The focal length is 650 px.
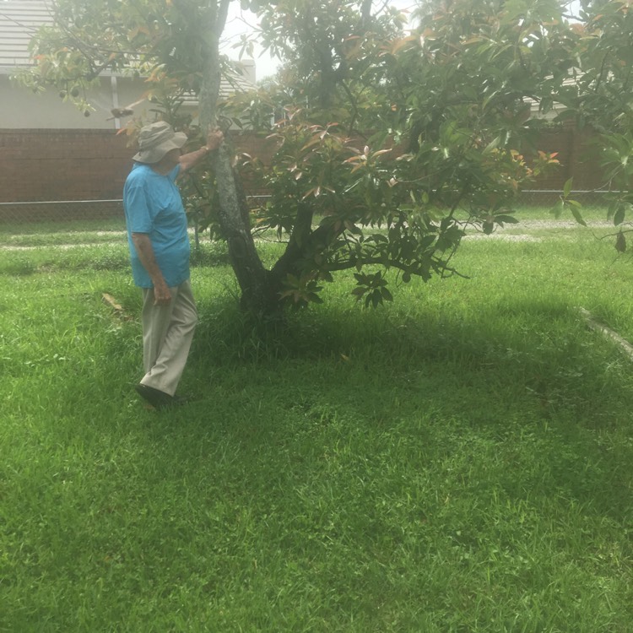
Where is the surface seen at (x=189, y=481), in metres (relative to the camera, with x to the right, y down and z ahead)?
(-0.64, 0.83, 3.25)

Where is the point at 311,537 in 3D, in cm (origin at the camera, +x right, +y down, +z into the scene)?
(-2, 97, 287)

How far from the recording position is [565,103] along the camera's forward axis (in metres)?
3.73

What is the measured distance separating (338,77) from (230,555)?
147 inches

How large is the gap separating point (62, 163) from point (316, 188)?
36.5ft

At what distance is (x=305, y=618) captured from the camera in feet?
8.03

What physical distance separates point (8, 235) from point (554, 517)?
34.3ft

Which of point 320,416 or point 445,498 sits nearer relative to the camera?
point 445,498

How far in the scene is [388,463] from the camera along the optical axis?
342 centimetres

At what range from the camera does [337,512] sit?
3023mm

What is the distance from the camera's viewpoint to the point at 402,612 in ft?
8.13

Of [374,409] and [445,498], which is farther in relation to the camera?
[374,409]

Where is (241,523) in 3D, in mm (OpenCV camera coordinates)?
(-339, 941, 2953)

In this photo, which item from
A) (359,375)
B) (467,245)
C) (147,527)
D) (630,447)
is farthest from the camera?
(467,245)

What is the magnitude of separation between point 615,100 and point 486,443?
7.00 ft

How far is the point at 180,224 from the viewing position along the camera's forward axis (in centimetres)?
390

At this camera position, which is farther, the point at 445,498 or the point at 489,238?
the point at 489,238

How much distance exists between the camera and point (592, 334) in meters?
5.27

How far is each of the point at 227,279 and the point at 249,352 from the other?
2.23 m

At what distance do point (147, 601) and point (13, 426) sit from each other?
1670 millimetres

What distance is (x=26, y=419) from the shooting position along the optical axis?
12.5ft

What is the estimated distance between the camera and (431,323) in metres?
5.41

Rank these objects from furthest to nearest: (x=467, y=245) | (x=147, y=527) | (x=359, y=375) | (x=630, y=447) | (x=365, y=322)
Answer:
(x=467, y=245), (x=365, y=322), (x=359, y=375), (x=630, y=447), (x=147, y=527)
